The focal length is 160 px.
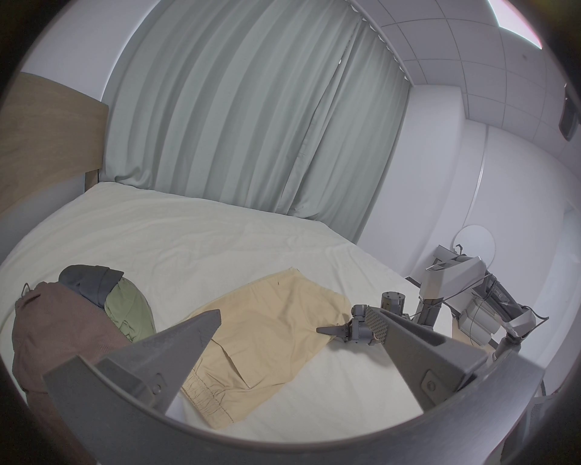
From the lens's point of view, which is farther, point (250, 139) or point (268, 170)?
point (268, 170)

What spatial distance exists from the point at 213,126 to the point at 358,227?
200.3 cm

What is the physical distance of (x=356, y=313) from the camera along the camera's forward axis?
1.133 feet

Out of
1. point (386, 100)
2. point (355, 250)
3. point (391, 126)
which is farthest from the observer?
point (391, 126)

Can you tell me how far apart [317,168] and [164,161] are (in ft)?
4.018

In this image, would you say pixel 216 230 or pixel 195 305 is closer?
pixel 195 305

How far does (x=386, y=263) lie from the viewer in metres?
1.926

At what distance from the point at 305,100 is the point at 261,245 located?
1.206 metres

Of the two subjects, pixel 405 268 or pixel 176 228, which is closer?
pixel 176 228

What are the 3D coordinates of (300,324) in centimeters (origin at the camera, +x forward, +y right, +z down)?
(34.1, 2.3, 21.6)

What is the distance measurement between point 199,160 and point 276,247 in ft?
2.583

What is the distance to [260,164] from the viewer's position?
112.6 cm

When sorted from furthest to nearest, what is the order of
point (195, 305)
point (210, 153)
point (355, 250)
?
point (355, 250) → point (210, 153) → point (195, 305)

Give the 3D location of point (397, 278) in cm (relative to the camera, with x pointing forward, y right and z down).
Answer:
(91.2, 72.3, 30.5)

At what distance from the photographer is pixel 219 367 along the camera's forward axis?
0.196 metres

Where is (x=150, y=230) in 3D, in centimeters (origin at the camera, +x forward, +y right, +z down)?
(43.8, -49.3, -0.8)

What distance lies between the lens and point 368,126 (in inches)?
55.42

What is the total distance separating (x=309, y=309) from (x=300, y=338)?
9.5 centimetres

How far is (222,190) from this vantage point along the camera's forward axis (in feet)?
3.528

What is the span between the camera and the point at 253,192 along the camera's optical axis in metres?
1.236

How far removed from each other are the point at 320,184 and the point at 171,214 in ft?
4.132

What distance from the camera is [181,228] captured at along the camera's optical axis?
549 mm

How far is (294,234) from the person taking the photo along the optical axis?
1.009 meters
